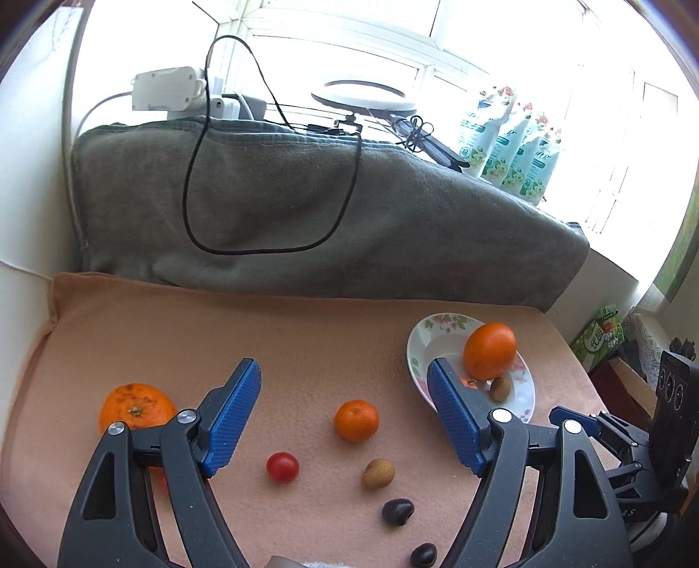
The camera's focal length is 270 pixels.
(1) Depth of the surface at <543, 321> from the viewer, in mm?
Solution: I'd say 423mm.
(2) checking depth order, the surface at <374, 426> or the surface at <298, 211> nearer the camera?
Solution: Should be the surface at <374, 426>.
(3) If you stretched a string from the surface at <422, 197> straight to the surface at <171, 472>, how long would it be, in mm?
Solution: Roughly 283mm in a straight line.
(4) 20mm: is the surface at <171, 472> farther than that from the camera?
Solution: Yes.
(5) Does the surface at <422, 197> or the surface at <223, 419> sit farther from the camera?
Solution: The surface at <422, 197>, I'd say.
